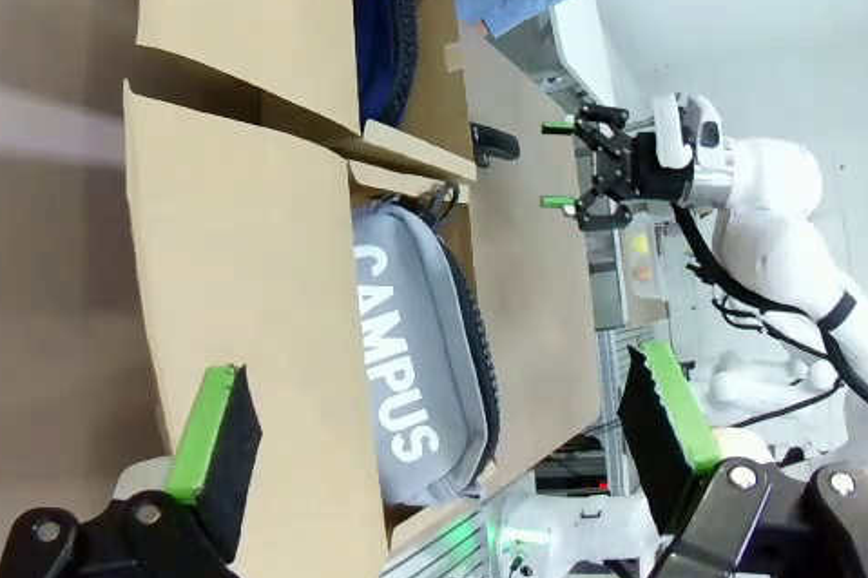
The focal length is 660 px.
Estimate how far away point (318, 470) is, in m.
0.288
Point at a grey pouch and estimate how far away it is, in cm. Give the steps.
Position in the image: (410, 348)
Edge pixels: (409, 209), (447, 500)
Size in the image = √((447 - 409)² + (500 - 209)²) = 293 px
Actual size ≈ 18.6 cm
Depth = focal length · actual size / size in the image = 660 · 18.6 / 293 = 41.9 cm
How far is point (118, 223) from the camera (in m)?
0.337
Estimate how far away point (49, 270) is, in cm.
29.4
